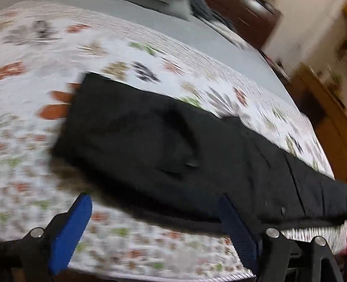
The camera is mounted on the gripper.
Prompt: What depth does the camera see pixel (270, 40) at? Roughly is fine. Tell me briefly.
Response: Pixel (270, 40) sits 179cm from the camera.

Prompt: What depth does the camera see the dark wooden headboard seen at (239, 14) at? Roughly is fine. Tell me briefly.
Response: The dark wooden headboard seen at (239, 14) sits 155cm from the camera.

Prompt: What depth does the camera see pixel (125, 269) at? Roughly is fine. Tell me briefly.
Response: Pixel (125, 269) sits 17cm from the camera.

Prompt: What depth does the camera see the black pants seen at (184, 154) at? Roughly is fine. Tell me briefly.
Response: The black pants seen at (184, 154) sits 26cm from the camera.

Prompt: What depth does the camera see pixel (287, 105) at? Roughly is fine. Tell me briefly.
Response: Pixel (287, 105) sits 91cm from the camera.

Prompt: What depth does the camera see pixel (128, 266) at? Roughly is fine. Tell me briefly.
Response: Pixel (128, 266) sits 18cm from the camera.

